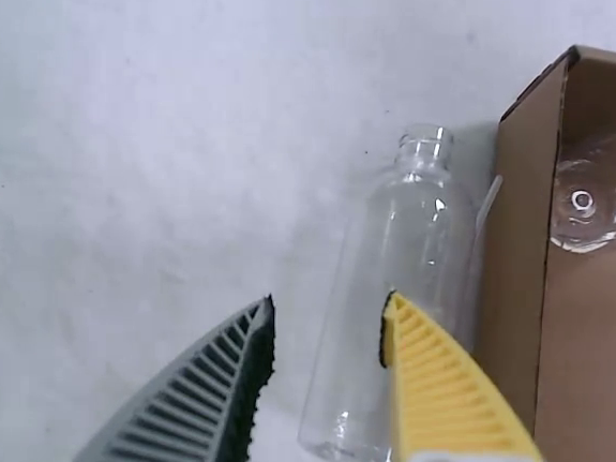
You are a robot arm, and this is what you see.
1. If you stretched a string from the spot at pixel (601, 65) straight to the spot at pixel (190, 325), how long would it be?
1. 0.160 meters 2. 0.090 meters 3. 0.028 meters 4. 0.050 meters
1
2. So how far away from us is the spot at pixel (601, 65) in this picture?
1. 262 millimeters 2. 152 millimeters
2
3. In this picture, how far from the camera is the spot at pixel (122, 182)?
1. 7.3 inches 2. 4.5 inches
1
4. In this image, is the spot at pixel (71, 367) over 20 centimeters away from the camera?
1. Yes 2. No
2
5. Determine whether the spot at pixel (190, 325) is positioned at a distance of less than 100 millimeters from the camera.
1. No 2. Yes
1
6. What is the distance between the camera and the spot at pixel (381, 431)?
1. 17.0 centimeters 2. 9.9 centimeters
1
